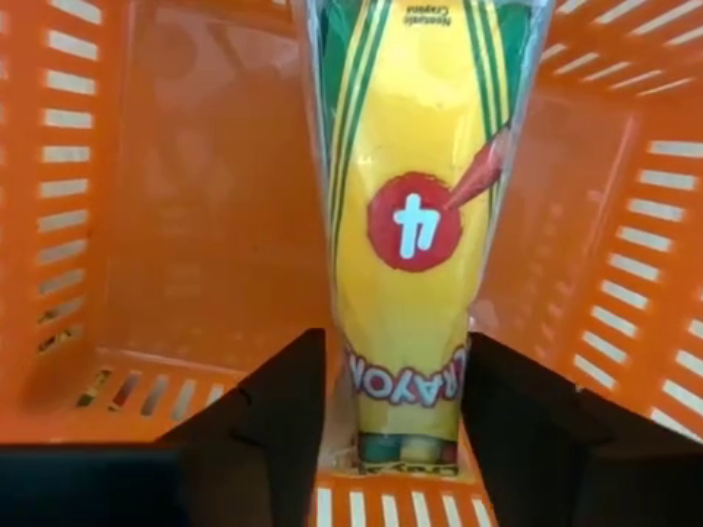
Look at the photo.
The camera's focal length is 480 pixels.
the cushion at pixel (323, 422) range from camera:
Not in view.
the orange tray at pixel (35, 220) range from camera:
5.8 inches.
the surface at (492, 353) distance to camera:
3.4 inches.
the surface at (8, 302) depth value:
5.7 inches.
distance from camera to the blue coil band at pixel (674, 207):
Not in this picture.
Euclidean distance the yellow packet at pixel (418, 220) to the surface at (189, 341):
5.9 inches.
